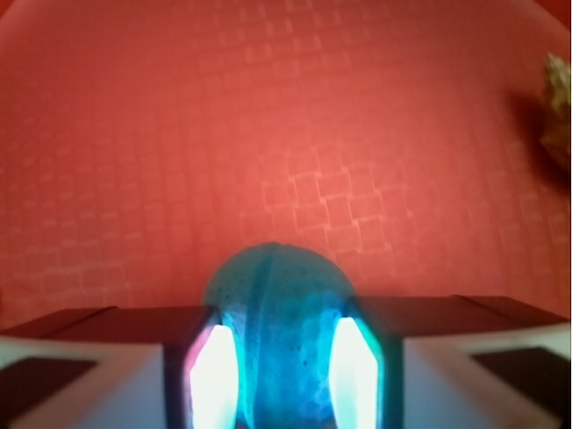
Tell me the distance between the camera and the point at (34, 76). Use m. Number only. 0.112
Estimate how far the point at (155, 115) lies from the point at (468, 113) in the physical scene. Use m. Number only. 0.108
Q: distance between the point at (431, 227) and the point at (163, 70) (m)? Number only. 0.108
How far from the camera would you say the point at (431, 227) is (m)? Number only. 0.091
Along the viewing direction, how far away is the point at (163, 70) (m)? Number only. 0.106
